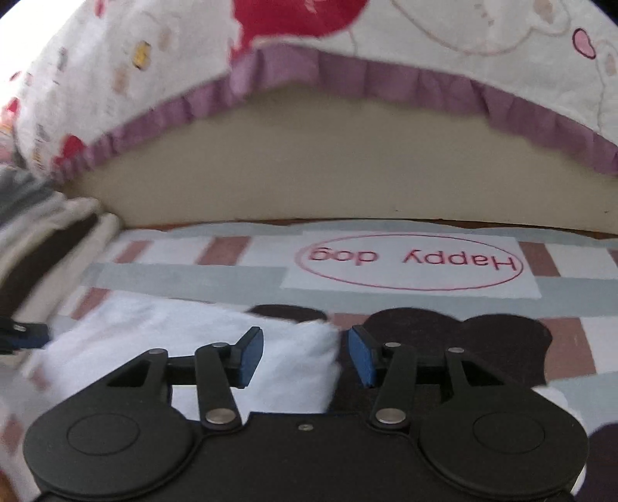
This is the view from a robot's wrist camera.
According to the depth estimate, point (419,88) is 23.8 cm from the camera.
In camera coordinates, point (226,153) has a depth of 35.9 cm.
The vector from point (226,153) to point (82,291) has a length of 33.2 cm.
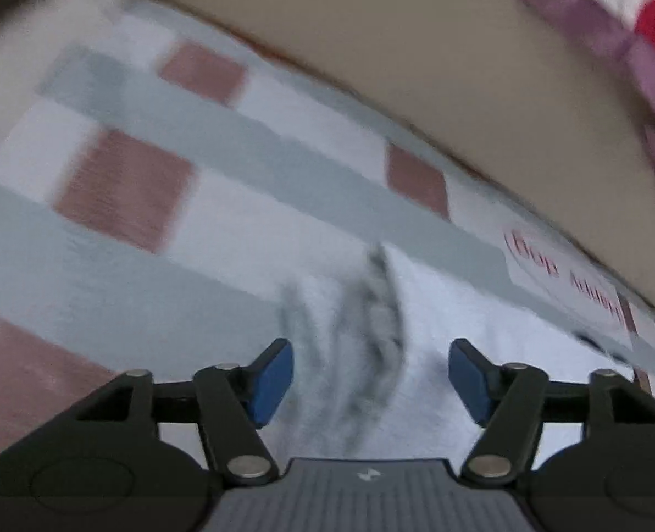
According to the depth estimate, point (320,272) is 21.9 cm from the camera.
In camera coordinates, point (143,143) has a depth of 19.9 cm.
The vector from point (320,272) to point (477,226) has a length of 18.0 cm.
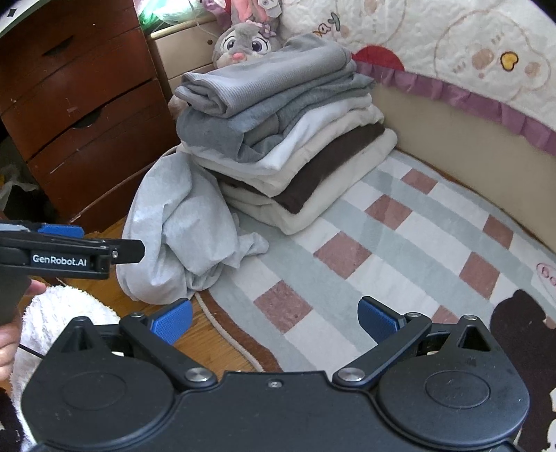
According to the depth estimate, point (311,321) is 31.8 cm from the camera.
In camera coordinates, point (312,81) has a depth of 32.1 cm.
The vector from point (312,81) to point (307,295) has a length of 30.5 cm.
